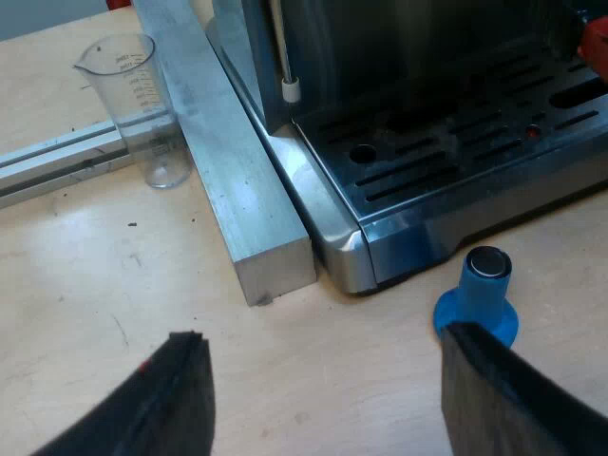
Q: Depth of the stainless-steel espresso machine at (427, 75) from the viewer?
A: 17.4in.
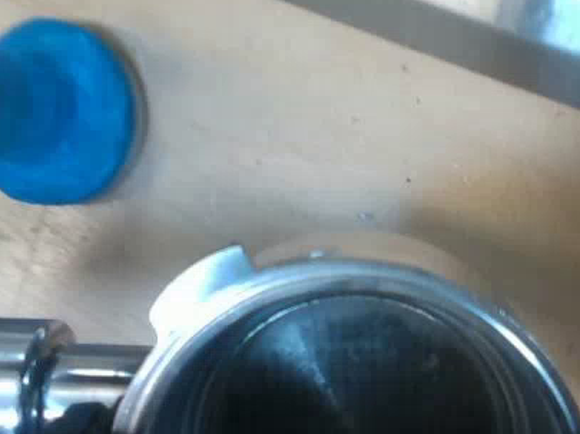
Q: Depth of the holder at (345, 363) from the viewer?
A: 4.8in.
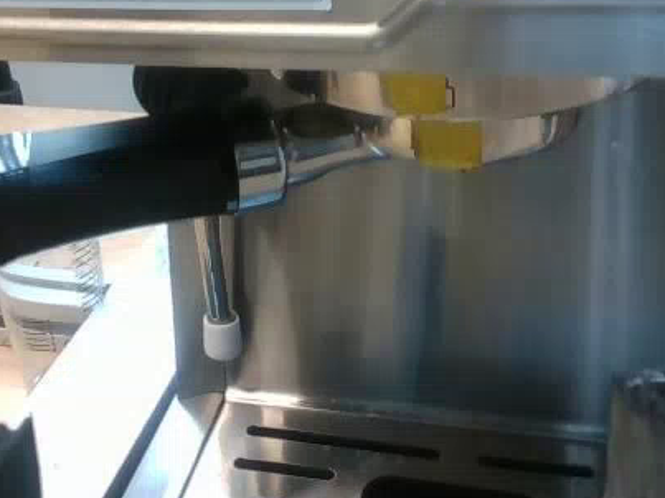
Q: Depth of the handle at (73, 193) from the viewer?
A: 8.7in.
